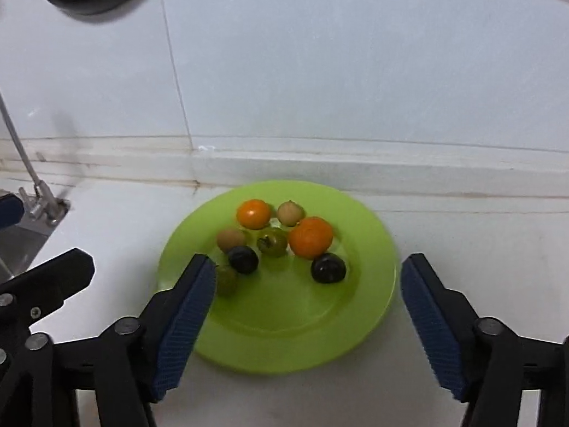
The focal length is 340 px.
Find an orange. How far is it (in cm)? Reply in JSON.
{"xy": [310, 239], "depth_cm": 29.3}
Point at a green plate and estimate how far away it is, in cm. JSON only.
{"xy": [283, 322], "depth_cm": 25.6}
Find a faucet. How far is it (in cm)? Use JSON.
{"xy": [46, 204], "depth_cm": 36.5}
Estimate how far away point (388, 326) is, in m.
0.254
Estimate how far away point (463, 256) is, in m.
0.307
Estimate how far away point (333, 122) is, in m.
0.360
